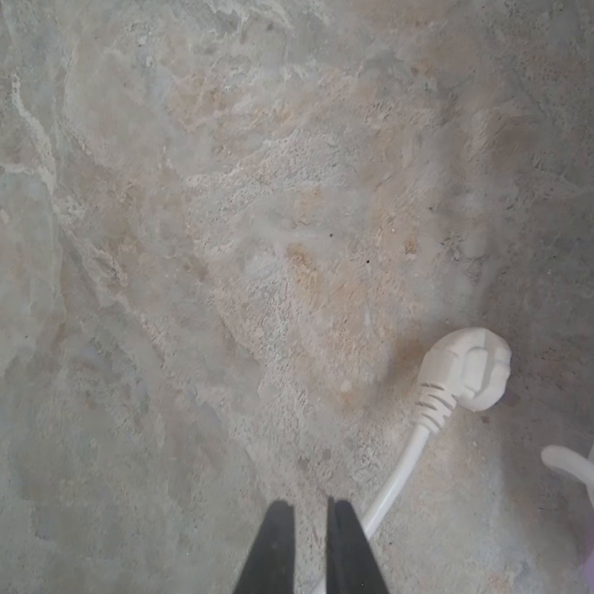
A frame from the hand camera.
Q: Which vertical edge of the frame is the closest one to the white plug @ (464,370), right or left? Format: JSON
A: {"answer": "right"}
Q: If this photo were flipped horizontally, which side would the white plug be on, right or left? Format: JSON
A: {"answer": "left"}
